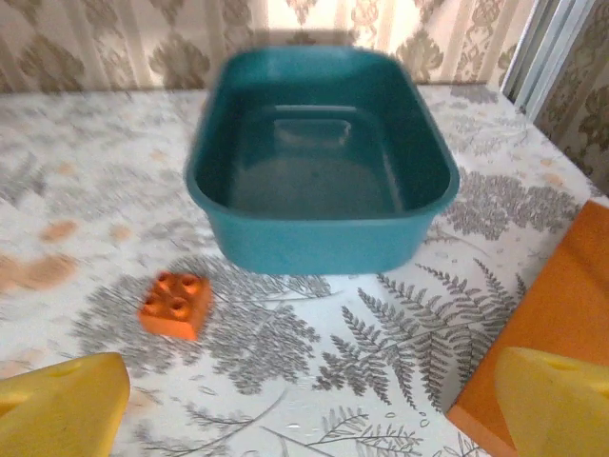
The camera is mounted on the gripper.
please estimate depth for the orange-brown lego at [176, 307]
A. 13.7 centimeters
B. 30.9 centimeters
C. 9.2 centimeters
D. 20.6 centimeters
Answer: D.
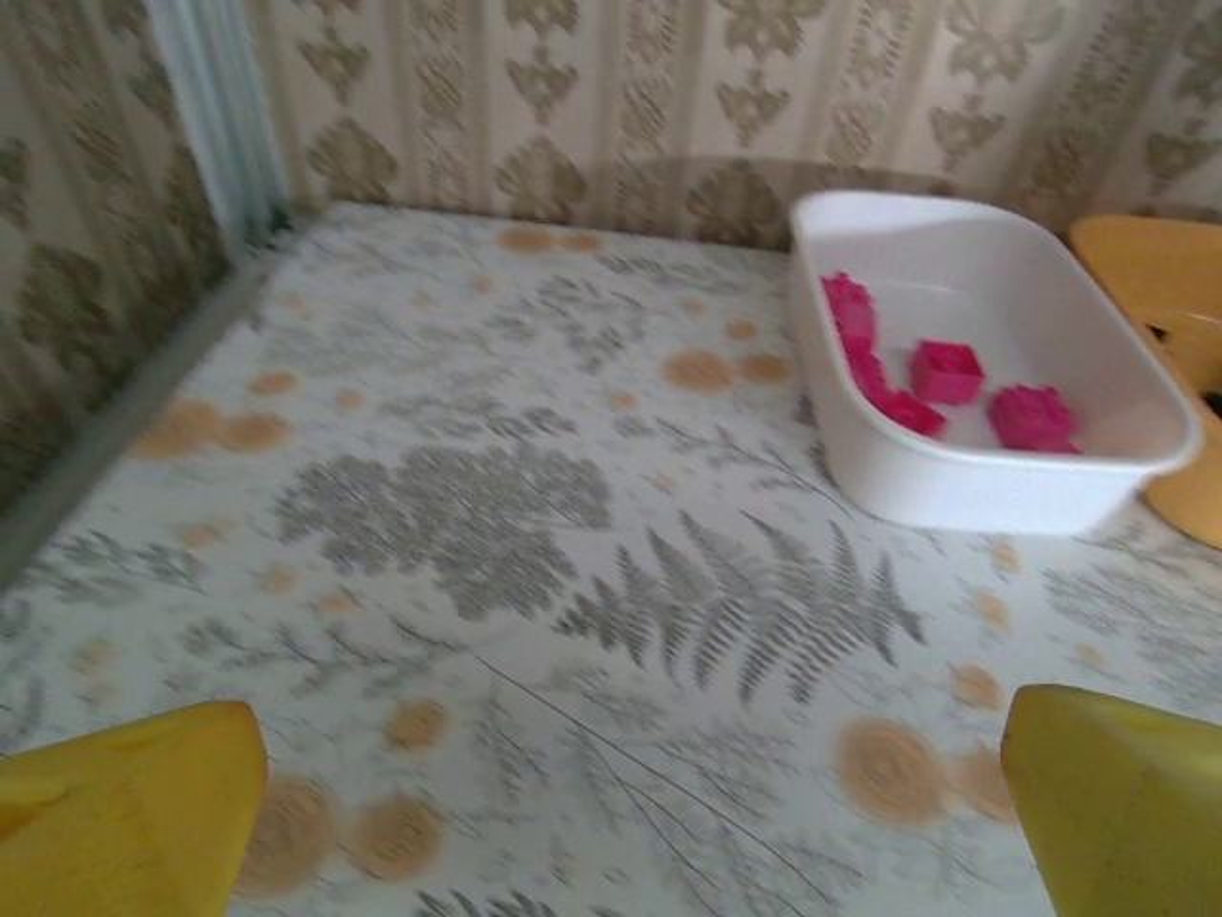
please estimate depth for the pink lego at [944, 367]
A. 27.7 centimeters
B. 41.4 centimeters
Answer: B.
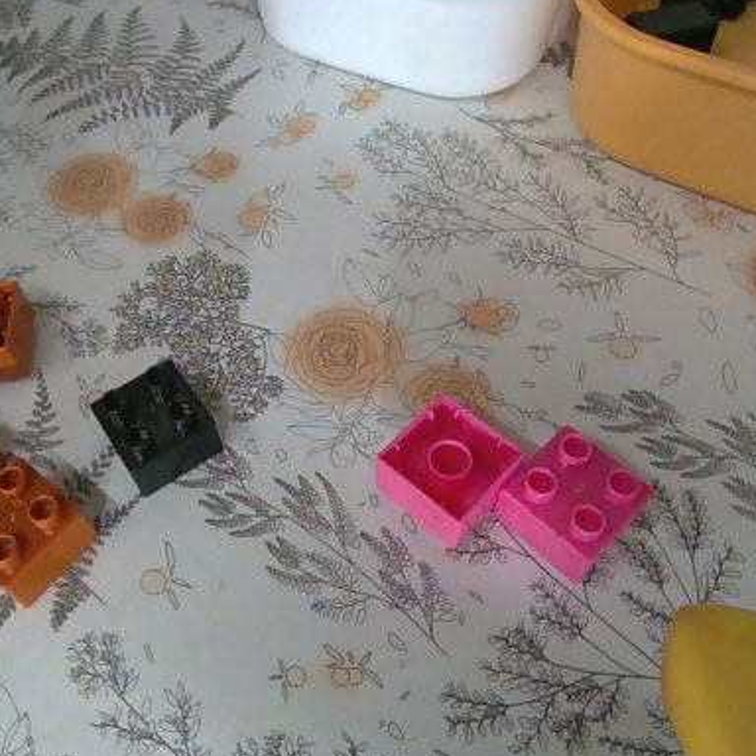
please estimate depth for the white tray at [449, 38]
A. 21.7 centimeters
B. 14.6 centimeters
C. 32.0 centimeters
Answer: C.
